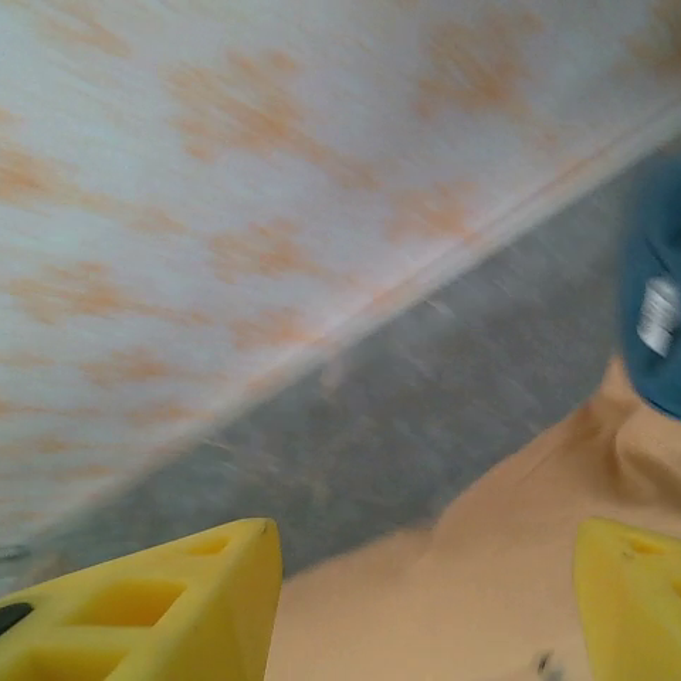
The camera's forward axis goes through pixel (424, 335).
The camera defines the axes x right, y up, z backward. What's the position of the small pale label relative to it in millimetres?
(66, 6, -156)

